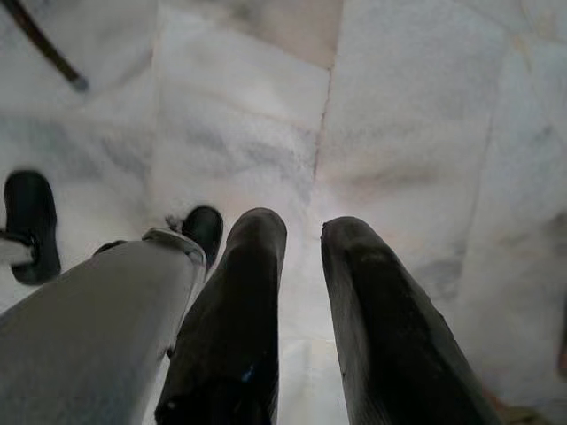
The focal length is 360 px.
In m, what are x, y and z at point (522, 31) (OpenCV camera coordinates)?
(0.458, -0.332, 0.676)

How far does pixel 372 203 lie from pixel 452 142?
19.3 cm

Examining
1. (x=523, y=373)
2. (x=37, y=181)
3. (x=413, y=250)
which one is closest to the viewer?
(x=37, y=181)

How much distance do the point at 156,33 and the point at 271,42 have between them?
0.195 metres

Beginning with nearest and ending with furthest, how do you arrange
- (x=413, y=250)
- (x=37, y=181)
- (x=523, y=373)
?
(x=37, y=181), (x=413, y=250), (x=523, y=373)

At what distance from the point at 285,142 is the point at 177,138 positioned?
0.189 m

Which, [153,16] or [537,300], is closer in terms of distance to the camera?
[153,16]

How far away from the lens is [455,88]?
67.2 cm

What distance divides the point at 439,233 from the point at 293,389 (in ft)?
1.361

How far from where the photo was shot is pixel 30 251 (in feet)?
1.892

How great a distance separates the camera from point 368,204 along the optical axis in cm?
67.2

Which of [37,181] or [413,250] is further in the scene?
[413,250]

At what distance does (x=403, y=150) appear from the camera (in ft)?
2.199

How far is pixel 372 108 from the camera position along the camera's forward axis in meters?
0.657

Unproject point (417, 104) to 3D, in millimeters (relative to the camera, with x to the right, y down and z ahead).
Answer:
(256, -192, 666)

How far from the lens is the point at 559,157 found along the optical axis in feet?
2.320

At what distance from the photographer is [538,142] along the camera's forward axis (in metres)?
0.700

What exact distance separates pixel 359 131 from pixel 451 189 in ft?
0.703

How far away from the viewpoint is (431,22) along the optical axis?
0.657 metres

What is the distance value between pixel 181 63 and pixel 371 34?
343mm

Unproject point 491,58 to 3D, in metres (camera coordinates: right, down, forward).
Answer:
(0.399, -0.280, 0.675)

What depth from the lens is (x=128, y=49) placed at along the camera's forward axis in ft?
1.985
